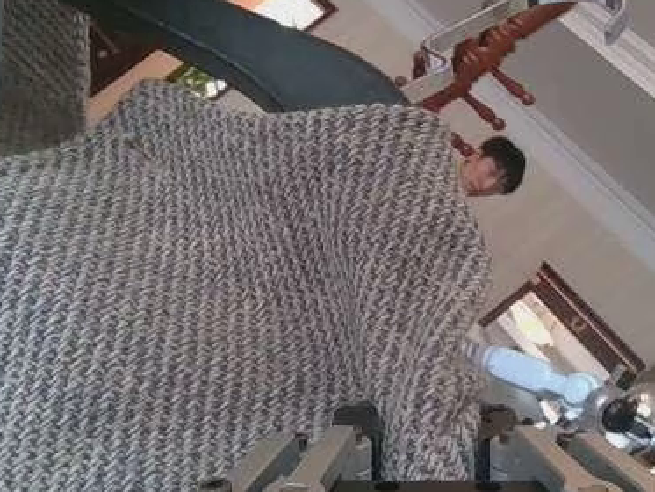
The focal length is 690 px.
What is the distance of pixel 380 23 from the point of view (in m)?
4.70

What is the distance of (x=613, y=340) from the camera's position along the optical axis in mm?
3409

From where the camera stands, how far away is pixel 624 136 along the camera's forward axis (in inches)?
130.15

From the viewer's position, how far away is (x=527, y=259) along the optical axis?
148.39 inches

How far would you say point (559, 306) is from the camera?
3552 mm

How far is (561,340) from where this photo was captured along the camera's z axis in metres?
3.49

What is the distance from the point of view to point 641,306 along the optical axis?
348.9cm

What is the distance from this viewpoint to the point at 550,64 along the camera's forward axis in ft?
11.48

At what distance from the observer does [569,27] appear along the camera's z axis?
3.09m
